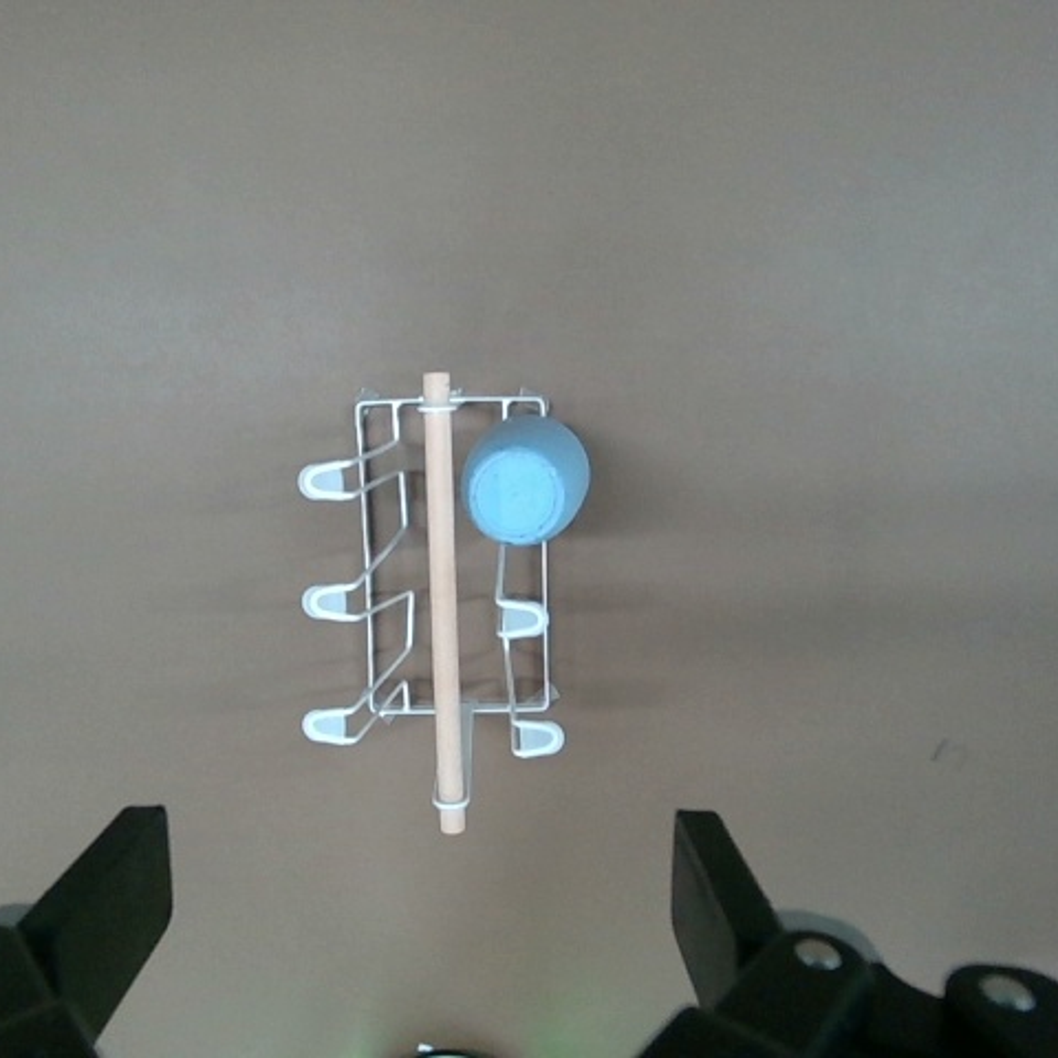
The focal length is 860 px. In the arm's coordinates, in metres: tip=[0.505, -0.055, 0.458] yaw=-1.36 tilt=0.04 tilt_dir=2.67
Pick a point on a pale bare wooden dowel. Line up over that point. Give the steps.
Pale bare wooden dowel: pixel (435, 384)
Spot straight below the gripper: (477, 547)
Gap right in the image ~ -0.015 m
Gap up in the image ~ 0.107 m
Image right, in the arm's axes = (cos(yaw), sin(yaw)) = (cos(-1.36), sin(-1.36)) = (0.209, -0.978)
Image up, in the arm's axes = (-sin(yaw), cos(yaw)) = (0.978, 0.209)
Move = gap right * image right + gap up * image up = -0.015 * (0.209, -0.978) + 0.107 * (0.978, 0.209) = (0.102, 0.037) m
Target = tip + move = (0.505, -0.055) + (0.102, 0.037) = (0.607, -0.018) m
Distance to move = sqrt(0.102**2 + 0.037**2) = 0.109 m
Lined up to begin with (within 0.02 m)? 0.109 >= 0.02, so no
